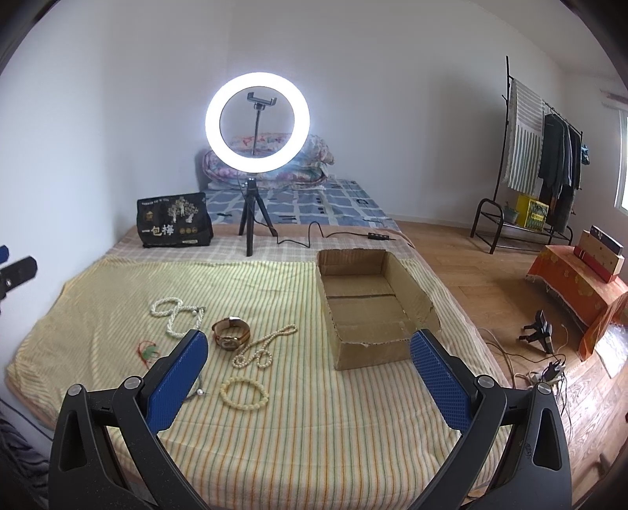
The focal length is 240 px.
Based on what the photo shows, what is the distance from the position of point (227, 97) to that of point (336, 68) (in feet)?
4.60

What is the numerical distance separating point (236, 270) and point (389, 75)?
1.80 meters

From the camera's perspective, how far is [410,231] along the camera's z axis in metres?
1.73

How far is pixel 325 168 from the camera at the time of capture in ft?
4.26

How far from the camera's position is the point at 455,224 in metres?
1.94

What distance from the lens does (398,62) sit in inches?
50.14

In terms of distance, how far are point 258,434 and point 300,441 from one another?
0.05 metres

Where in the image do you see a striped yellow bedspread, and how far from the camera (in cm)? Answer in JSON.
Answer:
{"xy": [283, 424], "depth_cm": 24.3}

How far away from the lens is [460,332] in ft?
1.23

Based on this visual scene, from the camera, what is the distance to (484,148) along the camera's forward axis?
61.34 inches

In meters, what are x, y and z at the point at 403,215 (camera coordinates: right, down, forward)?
(0.802, -0.383, 1.921)

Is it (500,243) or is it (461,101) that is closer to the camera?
(461,101)

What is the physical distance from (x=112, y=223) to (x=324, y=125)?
151.6cm

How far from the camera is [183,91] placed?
86.0cm

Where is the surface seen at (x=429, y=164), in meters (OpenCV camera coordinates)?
(0.987, -0.786, 1.689)

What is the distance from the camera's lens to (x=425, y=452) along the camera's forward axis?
19.8 cm

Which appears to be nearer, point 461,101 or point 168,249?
point 168,249

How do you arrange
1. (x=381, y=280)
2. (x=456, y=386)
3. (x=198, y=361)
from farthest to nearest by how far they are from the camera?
(x=381, y=280) > (x=198, y=361) > (x=456, y=386)
